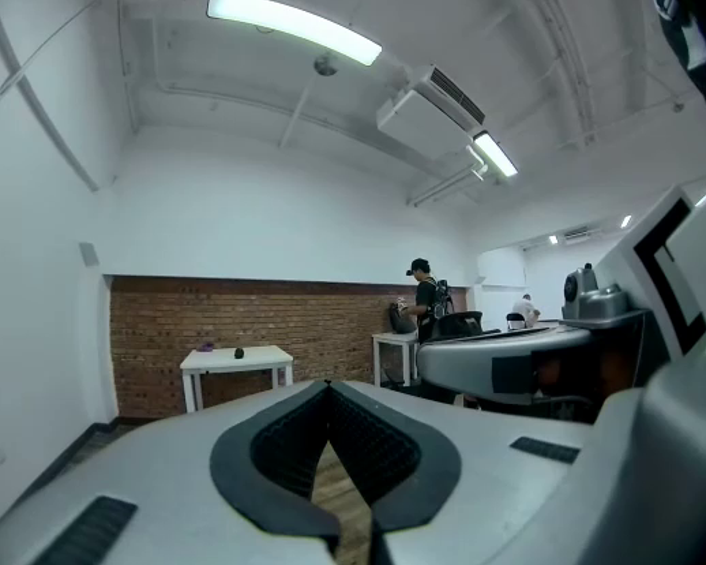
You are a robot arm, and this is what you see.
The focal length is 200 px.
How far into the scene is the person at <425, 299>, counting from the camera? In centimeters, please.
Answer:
about 216.9 centimeters
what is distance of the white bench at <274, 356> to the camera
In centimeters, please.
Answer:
about 153.5 centimeters
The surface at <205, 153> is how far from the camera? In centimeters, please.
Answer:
about 163.2 centimeters
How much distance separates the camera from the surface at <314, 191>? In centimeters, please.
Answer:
about 234.1 centimeters
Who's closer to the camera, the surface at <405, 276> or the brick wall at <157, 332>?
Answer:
the brick wall at <157, 332>
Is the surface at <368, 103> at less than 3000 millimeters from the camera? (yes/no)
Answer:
yes
